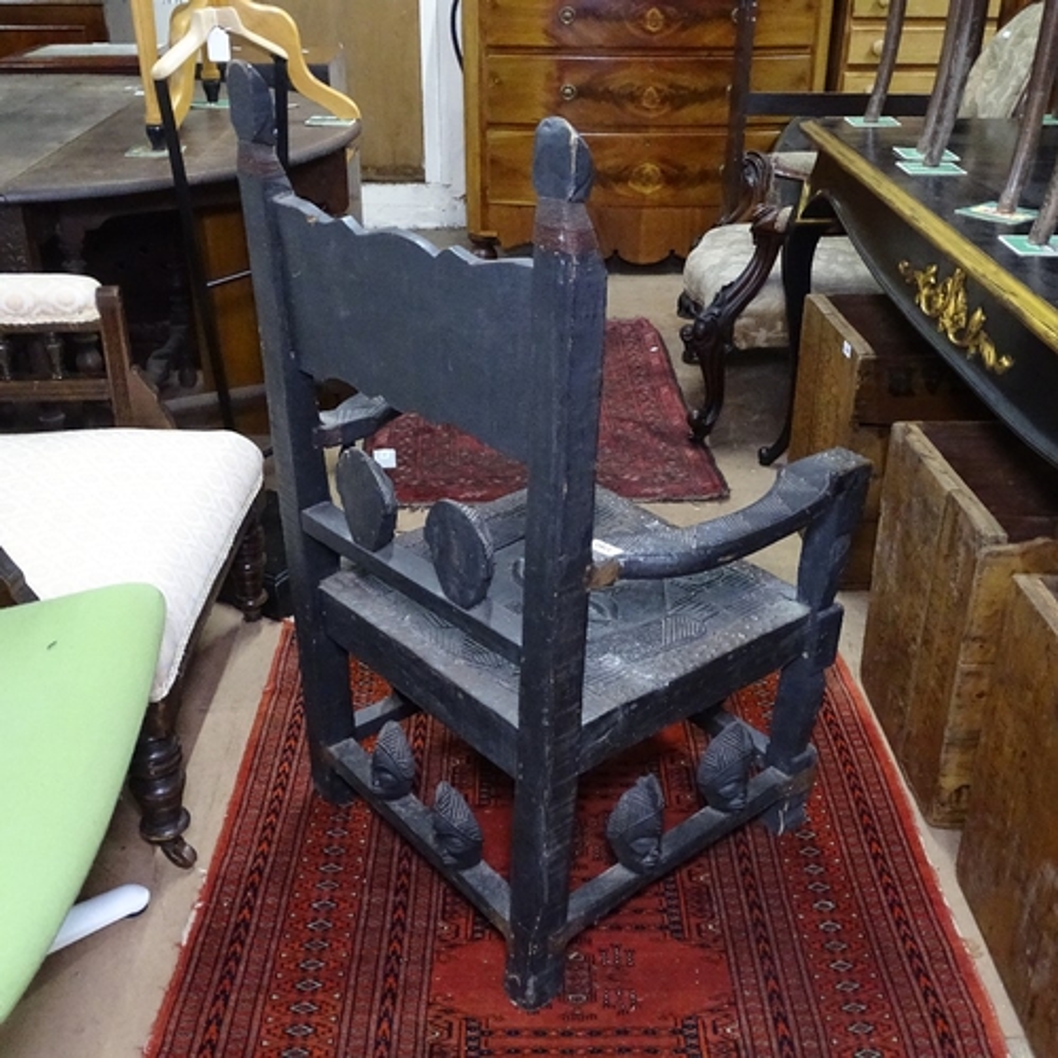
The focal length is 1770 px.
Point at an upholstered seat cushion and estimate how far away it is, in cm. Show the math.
Position in the image: (769, 301)
Opposite edges: (684, 280), (877, 284)
Size in pixels = √((877 − 684)² + (284 − 280)²) = 193 px
True size ≈ 38.5 cm
Distance = focal length × true size / size in pixels = 1770 × 38.5 / 193 = 353.1 cm
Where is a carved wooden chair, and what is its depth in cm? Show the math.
Position in the image: (521, 568)
Opposite edges: (242, 66), (673, 866)
Size in pixels = √((673 − 242)² + (866 − 66)²) = 909 px
True size ≈ 110.9 cm
Distance = focal length × true size / size in pixels = 1770 × 110.9 / 909 = 215.9 cm
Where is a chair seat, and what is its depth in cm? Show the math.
Position in the image: (614, 650)
Opposite edges: (331, 633), (792, 637)
Size in pixels = √((792 − 331)² + (637 − 633)²) = 461 px
True size ≈ 58.7 cm
Distance = focal length × true size / size in pixels = 1770 × 58.7 / 461 = 225.4 cm
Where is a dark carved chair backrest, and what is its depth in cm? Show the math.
Position in the image: (439, 341)
Opposite edges: (231, 79), (591, 532)
Size in pixels = √((591 − 231)² + (532 − 79)²) = 579 px
True size ≈ 64.1 cm
Distance = focal length × true size / size in pixels = 1770 × 64.1 / 579 = 196.0 cm
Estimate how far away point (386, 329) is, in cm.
204.2
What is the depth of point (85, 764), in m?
1.956
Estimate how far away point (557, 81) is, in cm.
464.3
